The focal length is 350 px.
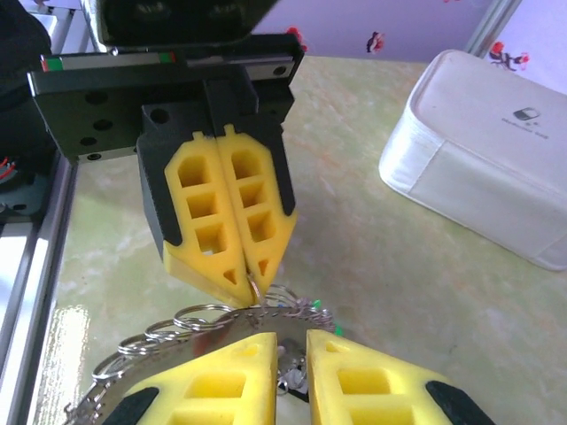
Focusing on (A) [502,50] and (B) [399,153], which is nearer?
(B) [399,153]

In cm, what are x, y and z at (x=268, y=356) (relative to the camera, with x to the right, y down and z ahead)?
(-0.4, 3.2, 7.7)

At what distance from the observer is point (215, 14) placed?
9.6 centimetres

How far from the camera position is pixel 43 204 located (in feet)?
1.053

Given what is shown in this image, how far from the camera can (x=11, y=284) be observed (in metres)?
0.279

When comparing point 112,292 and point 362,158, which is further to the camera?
point 362,158

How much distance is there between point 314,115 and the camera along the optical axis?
490 millimetres

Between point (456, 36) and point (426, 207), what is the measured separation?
512 mm

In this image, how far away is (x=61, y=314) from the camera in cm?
27.1

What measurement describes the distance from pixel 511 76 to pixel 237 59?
0.471 meters

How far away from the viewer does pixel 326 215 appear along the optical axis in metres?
0.382

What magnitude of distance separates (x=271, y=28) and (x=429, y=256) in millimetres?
503

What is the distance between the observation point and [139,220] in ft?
1.102

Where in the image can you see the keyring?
[232, 310]

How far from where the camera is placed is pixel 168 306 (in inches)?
11.41

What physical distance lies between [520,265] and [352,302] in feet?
0.705

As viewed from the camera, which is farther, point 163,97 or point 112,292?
point 112,292

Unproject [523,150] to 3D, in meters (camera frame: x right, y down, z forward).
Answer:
(0.253, -0.067, 0.365)
